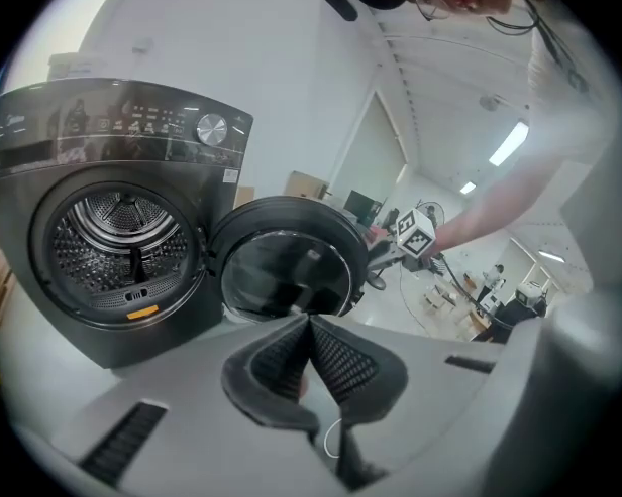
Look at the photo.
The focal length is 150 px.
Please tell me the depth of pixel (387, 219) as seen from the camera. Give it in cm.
Estimated at 507.1 centimeters.
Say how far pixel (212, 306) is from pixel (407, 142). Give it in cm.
I'd say 463.5 centimeters.
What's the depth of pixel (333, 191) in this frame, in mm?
Approximately 2219 millimeters.
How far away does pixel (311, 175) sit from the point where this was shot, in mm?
Estimated at 1544 millimeters.
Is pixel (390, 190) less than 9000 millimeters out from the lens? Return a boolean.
True
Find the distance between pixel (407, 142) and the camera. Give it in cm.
It's about 291.2 centimeters away.
